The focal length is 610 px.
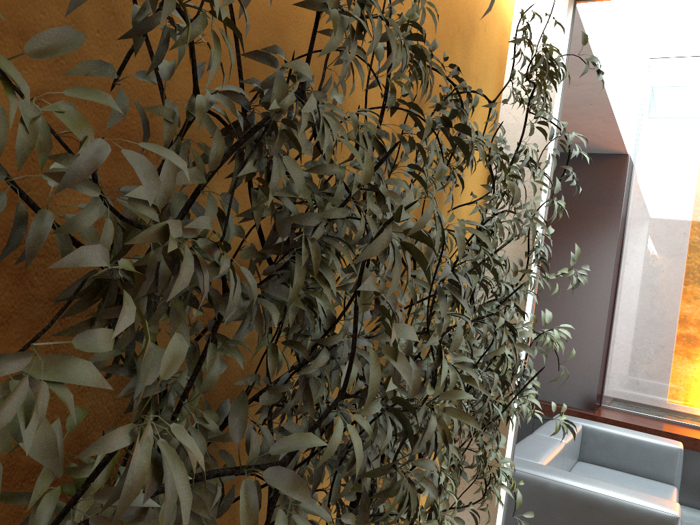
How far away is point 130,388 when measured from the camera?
0.92m

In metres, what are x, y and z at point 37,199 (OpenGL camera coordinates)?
(-0.48, 0.10, -0.94)

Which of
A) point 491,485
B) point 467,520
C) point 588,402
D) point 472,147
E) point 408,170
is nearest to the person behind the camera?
point 408,170

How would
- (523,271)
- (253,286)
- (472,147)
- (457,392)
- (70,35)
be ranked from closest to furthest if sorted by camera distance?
(70,35)
(253,286)
(457,392)
(472,147)
(523,271)

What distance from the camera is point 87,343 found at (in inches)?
21.4

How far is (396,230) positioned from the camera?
1163mm

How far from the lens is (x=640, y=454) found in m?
4.44

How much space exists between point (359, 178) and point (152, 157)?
0.39 metres

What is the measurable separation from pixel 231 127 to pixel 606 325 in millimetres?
5253

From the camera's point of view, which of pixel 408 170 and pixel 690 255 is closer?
pixel 408 170

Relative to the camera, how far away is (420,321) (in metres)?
2.00

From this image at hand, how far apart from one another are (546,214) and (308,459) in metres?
2.03

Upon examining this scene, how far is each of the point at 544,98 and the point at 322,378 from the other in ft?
4.86

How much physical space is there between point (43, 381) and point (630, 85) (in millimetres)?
5571

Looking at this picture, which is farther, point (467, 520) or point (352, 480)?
point (467, 520)

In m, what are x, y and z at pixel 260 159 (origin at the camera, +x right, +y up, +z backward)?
(-0.15, 0.18, -1.05)

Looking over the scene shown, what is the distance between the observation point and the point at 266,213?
1.03 metres

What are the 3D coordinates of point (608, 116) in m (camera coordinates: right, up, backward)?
(1.95, 1.10, -4.58)

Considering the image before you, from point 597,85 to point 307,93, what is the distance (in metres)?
3.48

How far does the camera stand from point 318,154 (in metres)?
1.27

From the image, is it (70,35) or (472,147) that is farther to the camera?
(472,147)

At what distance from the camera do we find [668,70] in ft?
19.4

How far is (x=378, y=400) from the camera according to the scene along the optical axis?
945mm
